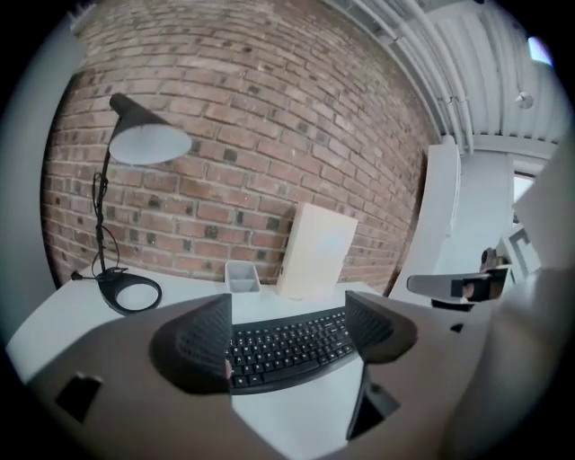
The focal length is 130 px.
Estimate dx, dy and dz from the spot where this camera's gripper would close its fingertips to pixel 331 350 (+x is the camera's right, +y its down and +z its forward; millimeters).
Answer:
(88, 214, 124)

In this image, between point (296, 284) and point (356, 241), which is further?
point (356, 241)

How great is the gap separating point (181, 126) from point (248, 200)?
1.001 ft

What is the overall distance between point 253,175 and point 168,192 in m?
0.26

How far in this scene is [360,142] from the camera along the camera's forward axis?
0.52m

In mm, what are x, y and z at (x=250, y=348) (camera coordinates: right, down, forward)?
(-74, 230, 210)

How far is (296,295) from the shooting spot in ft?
1.49

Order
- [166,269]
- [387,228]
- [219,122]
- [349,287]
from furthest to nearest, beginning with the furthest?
1. [387,228]
2. [349,287]
3. [166,269]
4. [219,122]

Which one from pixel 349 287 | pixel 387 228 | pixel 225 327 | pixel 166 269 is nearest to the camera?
pixel 225 327

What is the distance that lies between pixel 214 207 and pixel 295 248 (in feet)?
0.90

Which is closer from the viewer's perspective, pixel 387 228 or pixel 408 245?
pixel 387 228

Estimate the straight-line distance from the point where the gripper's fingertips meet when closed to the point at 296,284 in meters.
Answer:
0.36

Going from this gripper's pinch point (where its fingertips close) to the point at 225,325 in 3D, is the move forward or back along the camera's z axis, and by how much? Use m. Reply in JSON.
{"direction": "back", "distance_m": 0.039}

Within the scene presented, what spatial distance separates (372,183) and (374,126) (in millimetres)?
308

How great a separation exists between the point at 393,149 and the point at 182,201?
1072 mm

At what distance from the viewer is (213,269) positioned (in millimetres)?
416

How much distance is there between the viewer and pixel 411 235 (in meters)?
1.01

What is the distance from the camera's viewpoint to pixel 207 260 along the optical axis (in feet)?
1.32

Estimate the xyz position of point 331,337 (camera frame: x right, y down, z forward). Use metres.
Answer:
(0.103, 0.257, 0.267)

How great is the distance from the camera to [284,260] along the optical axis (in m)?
0.45

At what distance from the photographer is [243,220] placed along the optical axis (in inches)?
16.55

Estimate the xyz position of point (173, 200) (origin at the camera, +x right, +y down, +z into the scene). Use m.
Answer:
(-0.332, -0.084, 0.322)

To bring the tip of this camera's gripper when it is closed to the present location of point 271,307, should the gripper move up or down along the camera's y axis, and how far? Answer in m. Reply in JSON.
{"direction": "down", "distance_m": 0.186}

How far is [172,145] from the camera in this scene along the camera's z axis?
0.19 m

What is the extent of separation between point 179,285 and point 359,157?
857 millimetres

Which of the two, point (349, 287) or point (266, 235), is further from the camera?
point (349, 287)

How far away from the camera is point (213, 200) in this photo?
0.37m
